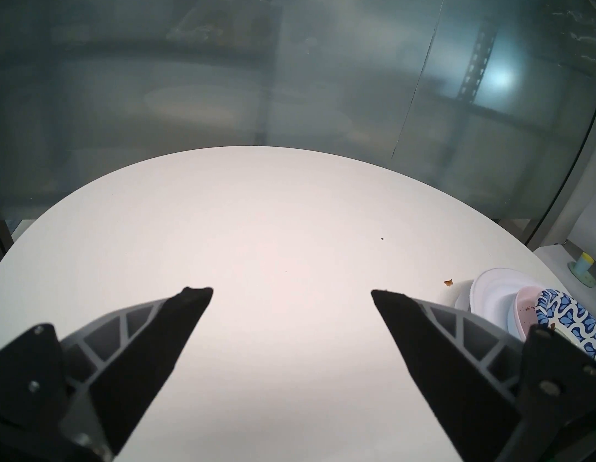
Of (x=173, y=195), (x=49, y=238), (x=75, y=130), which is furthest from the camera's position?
(x=75, y=130)

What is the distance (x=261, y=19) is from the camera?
584 mm

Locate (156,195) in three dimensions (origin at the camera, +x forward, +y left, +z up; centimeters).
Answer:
(42.4, 23.4, 5.8)

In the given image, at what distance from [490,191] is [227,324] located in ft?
4.48

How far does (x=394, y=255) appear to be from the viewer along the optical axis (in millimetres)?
411

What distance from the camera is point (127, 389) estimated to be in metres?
0.06

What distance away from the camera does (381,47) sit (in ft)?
2.26

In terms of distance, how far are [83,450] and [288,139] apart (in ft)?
2.71

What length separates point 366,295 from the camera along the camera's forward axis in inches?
13.18

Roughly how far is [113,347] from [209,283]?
240mm

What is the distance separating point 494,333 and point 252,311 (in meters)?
0.25

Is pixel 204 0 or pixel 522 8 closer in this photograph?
pixel 204 0

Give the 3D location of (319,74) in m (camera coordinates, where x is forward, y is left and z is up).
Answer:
(0.701, -0.061, 0.432)

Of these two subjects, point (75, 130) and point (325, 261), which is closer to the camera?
point (325, 261)

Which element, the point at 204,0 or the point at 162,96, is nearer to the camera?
the point at 204,0

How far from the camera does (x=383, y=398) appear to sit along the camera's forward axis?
0.23 meters

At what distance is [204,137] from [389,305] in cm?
76.5

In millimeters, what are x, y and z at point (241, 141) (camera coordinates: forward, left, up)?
(771, 164, 264)

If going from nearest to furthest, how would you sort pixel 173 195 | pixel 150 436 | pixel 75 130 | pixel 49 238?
pixel 150 436
pixel 49 238
pixel 173 195
pixel 75 130

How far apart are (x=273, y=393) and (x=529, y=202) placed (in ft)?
5.64

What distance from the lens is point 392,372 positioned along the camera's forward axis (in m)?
0.26

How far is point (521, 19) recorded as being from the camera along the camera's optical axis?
680mm

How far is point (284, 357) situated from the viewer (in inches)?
9.67
